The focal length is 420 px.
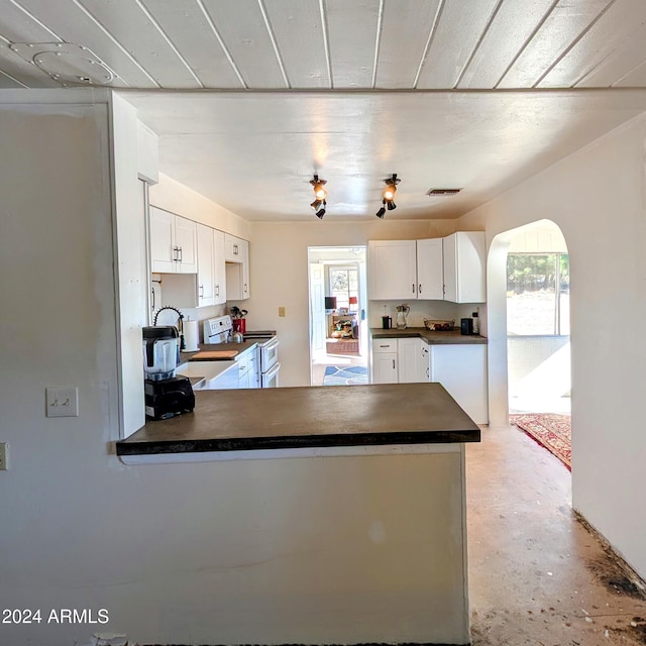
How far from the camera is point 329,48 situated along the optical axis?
134 cm

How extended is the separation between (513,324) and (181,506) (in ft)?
16.0

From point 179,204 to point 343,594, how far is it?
2738 millimetres

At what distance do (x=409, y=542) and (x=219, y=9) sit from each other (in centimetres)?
192

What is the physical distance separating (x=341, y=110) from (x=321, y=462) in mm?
1489

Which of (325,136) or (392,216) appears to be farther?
(392,216)

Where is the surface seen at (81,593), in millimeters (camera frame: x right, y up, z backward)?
(-942, -1053, -1650)

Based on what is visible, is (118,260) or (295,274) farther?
(295,274)

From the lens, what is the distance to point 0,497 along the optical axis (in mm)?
1623

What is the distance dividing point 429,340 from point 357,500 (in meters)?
2.95

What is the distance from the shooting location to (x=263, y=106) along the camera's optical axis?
178cm

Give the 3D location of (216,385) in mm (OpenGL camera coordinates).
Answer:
(-827, -482, -3289)

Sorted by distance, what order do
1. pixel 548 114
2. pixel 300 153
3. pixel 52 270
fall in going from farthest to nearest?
pixel 300 153
pixel 548 114
pixel 52 270

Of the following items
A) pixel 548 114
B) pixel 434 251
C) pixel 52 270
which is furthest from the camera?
pixel 434 251

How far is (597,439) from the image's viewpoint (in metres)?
2.48

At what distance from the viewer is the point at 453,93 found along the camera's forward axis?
1.68 m

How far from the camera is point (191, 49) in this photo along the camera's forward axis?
1.34 meters

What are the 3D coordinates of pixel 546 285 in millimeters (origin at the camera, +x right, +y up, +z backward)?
(2818, 477, -5336)

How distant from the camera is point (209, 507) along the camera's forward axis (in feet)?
5.43

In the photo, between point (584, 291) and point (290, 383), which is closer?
point (584, 291)

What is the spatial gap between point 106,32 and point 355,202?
2.99 metres

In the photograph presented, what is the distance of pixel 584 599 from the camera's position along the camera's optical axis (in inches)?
78.7

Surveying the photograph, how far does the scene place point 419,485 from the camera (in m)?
1.67
